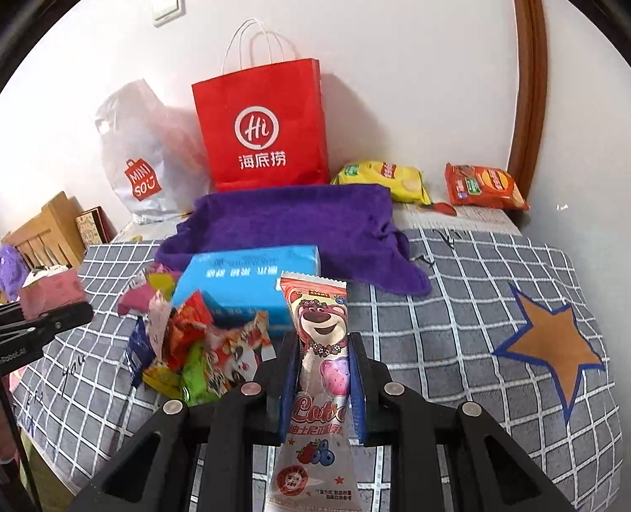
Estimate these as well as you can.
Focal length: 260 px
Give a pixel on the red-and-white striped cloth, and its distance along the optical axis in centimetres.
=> I don't see the red-and-white striped cloth anywhere in the frame.
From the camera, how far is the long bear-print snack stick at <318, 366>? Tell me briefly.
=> Somewhere near 10.1 centimetres.
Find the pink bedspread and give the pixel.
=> I'd need a view that shows the pink bedspread, and this one doesn't.
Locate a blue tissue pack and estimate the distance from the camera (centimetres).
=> <251, 278>, 24.4 centimetres
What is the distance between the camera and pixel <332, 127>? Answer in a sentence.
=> The depth is 50.1 centimetres.
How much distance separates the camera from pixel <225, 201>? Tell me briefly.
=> Roughly 47.5 centimetres from the viewpoint.
